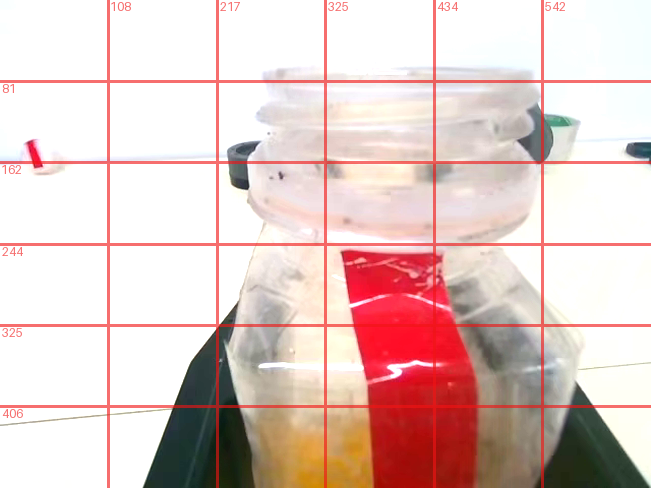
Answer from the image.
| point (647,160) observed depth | 49.0 cm |
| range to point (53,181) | 45.0 cm |
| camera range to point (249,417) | 6.2 cm |
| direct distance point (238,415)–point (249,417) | 0.2 cm |
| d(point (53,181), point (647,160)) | 71.0 cm |
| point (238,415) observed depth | 6.3 cm |
